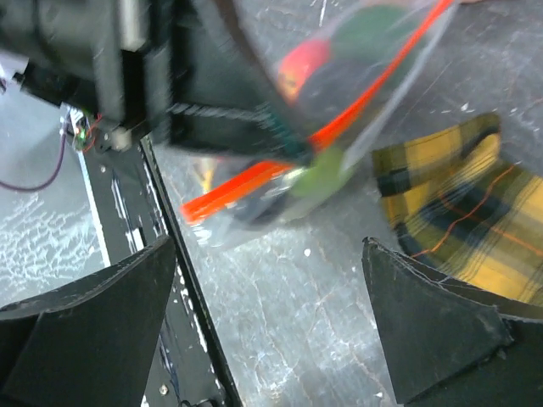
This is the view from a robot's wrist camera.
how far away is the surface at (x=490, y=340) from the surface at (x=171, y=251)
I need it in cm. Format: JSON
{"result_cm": 12.0}
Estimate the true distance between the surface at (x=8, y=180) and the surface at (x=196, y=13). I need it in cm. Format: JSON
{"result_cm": 72.5}
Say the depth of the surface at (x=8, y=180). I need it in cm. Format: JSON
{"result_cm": 66.4}
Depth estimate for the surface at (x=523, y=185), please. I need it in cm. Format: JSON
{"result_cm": 29.0}
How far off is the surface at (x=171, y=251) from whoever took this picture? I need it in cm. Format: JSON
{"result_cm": 14.6}
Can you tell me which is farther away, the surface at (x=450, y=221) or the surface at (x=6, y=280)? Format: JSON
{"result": "surface at (x=6, y=280)"}
